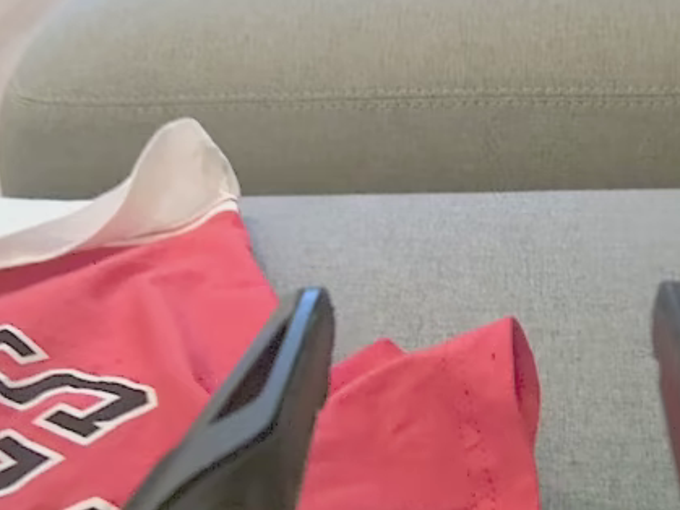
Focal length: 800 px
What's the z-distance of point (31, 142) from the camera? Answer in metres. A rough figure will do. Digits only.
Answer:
0.52
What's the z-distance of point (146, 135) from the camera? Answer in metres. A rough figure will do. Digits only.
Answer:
0.50
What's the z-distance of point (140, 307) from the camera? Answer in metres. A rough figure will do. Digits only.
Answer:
0.26
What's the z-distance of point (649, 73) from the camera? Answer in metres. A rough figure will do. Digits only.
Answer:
0.41
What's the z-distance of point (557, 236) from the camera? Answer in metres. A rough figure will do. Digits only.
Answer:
0.29
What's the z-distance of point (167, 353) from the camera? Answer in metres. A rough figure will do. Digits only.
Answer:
0.24
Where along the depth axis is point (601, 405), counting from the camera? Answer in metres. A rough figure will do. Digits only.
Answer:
0.22
